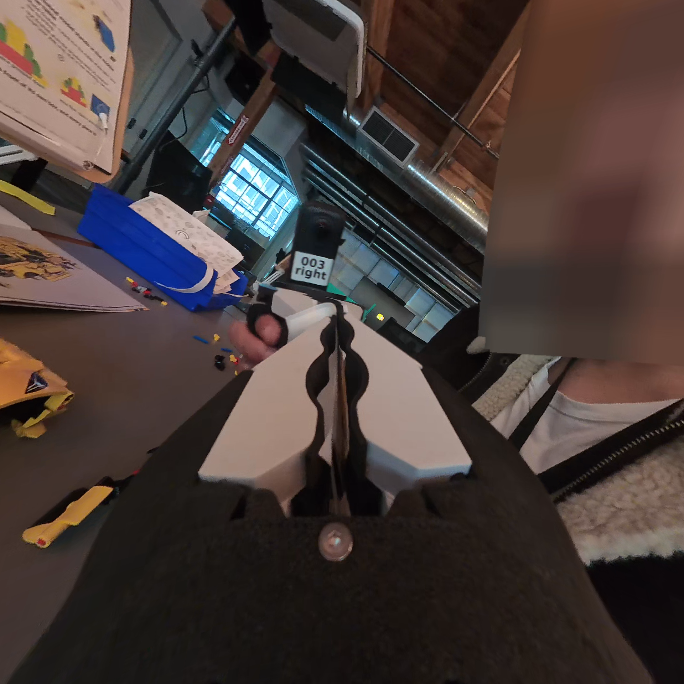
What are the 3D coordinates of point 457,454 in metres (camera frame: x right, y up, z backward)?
(0.028, -0.027, -0.069)

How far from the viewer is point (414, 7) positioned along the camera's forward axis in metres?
2.571

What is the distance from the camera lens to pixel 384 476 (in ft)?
0.228

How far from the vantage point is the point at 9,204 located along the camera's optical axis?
1.552 feet

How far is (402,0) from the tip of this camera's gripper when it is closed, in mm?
3966

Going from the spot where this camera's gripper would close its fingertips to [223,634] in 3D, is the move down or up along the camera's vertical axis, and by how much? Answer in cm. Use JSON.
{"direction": "down", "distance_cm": 5.5}

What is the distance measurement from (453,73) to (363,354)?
4024mm

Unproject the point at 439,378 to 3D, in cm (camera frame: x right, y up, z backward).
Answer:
(3.1, -1.2, -9.2)

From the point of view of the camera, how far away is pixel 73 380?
10.07 inches

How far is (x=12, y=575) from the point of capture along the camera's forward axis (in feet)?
0.451

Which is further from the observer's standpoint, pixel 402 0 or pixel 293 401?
pixel 402 0

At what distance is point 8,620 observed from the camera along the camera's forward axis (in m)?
0.126

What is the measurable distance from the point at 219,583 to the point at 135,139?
5720 millimetres

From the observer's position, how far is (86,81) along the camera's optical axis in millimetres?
404

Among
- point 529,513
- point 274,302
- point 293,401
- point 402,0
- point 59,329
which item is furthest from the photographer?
point 402,0

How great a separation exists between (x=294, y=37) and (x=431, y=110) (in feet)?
11.758

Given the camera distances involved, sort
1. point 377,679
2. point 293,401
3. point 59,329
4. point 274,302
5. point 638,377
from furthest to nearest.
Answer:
point 59,329 > point 638,377 > point 274,302 > point 293,401 > point 377,679

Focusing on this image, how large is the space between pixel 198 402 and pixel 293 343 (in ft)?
0.965

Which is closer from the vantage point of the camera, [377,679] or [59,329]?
[377,679]

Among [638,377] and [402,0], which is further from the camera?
[402,0]

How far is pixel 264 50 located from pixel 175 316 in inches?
196.83

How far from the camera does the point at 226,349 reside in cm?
53.5

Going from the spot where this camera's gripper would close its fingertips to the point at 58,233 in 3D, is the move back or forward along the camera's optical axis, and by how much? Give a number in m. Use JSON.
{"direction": "forward", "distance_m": 0.347}

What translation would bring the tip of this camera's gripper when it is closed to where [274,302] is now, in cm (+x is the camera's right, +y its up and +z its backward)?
(-4.7, 1.3, -4.6)

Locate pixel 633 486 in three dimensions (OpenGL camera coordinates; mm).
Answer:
(157, -78, -155)

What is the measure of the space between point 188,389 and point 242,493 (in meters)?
0.341

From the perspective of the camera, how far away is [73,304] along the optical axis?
338mm
